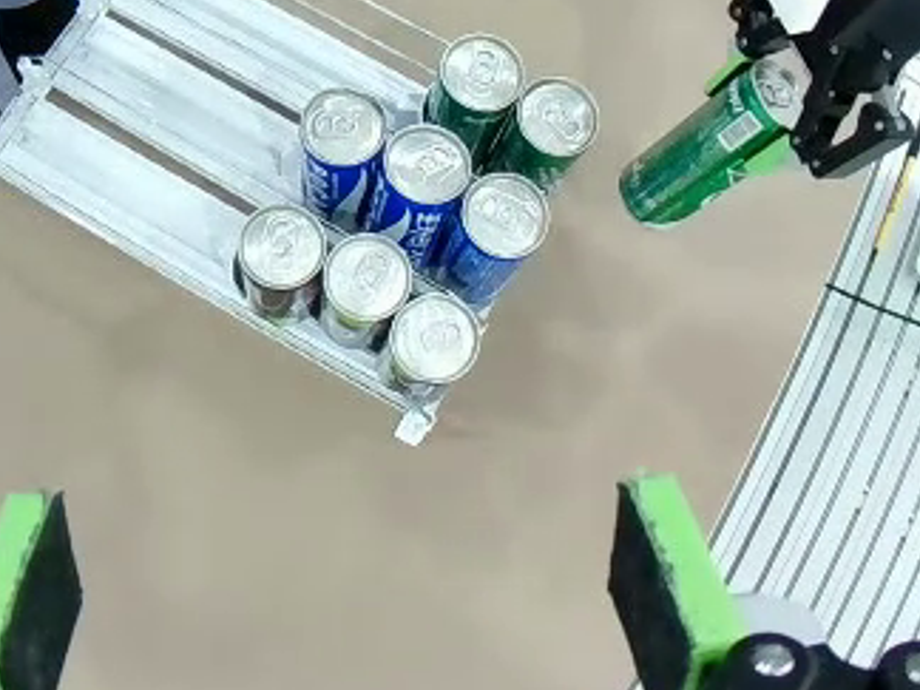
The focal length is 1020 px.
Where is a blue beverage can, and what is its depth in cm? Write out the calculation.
Location: (345, 120)
Endpoints: (305, 159), (379, 159)
Apparent size = 379 - 305 = 74 px
Real size: about 4.4 cm
Distance = focal length * real size / apparent size = 1020 * 4.4 / 74 = 60.6 cm
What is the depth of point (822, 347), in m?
0.709
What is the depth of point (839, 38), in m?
0.457
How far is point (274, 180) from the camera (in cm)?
71.6
